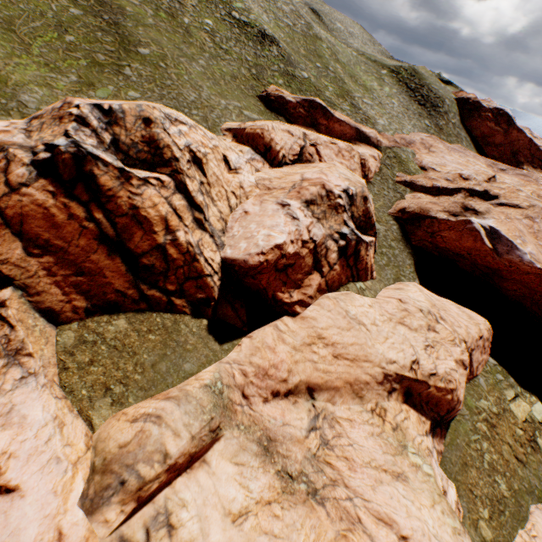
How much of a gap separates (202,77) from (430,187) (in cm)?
3096

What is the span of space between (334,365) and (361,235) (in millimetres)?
10543

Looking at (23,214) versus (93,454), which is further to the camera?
(23,214)

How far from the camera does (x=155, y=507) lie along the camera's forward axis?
1102 centimetres

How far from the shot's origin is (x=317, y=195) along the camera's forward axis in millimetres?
20859

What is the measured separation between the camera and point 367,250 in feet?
75.2

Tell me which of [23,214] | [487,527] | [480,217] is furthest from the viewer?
[480,217]

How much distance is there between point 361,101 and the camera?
4425 centimetres

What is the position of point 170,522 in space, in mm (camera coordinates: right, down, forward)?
(-4007, 10060, 10820)

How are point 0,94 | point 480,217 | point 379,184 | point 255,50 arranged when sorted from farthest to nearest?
point 255,50
point 379,184
point 480,217
point 0,94

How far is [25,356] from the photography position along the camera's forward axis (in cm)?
1214

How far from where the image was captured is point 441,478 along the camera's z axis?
1631 cm

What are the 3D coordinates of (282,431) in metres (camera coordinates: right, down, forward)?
(0.61, 8.62, 14.55)

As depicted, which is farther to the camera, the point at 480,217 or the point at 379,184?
the point at 379,184

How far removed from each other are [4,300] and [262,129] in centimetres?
2307

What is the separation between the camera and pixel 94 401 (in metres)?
13.1

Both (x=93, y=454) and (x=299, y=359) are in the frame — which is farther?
(x=299, y=359)

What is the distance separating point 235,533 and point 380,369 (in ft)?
38.4

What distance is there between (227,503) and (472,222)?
30.3 metres

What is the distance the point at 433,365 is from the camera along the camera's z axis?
1833 cm

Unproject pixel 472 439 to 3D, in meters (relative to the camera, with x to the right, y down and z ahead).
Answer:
(15.03, 12.62, 20.25)

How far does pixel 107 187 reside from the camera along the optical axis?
13.9m

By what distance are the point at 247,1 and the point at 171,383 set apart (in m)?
56.1
